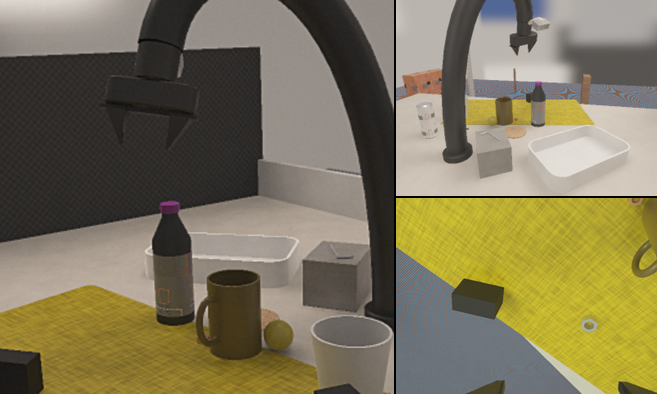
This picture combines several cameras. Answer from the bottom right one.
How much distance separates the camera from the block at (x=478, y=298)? ~44.1cm.
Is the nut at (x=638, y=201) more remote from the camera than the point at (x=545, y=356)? No.
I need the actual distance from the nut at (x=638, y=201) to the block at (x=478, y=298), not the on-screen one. ~26.8cm.
